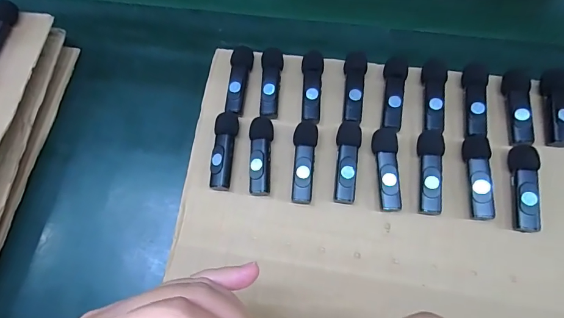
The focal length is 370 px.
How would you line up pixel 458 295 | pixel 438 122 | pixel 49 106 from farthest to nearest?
pixel 49 106, pixel 438 122, pixel 458 295

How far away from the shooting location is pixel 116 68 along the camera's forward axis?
36.4cm

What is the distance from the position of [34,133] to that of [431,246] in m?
0.35

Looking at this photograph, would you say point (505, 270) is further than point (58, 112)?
No

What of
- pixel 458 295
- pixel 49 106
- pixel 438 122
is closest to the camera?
pixel 458 295

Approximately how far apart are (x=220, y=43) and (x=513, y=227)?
29.9 centimetres

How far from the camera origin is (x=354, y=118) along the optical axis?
310 millimetres

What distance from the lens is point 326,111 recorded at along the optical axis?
0.33 meters

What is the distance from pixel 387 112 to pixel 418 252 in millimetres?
113

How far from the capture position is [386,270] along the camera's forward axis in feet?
0.92

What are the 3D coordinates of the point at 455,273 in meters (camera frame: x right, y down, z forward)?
(0.125, 0.083, 0.279)

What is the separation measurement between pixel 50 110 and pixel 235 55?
186mm

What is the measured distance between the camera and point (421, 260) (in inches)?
11.09

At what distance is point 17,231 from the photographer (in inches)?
12.47

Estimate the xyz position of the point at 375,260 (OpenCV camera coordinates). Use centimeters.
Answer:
(6.9, 7.6, 28.2)

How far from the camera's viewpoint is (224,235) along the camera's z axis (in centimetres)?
28.9

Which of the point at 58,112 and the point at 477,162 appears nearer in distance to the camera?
the point at 477,162

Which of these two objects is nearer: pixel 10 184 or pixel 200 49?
pixel 10 184

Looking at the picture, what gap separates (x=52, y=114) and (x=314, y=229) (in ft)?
0.89

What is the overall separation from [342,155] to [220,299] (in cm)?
17.0

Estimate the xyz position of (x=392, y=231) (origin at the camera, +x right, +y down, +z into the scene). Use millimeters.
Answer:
(84, 55, 290)

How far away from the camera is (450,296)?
27.2cm

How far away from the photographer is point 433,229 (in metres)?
0.29
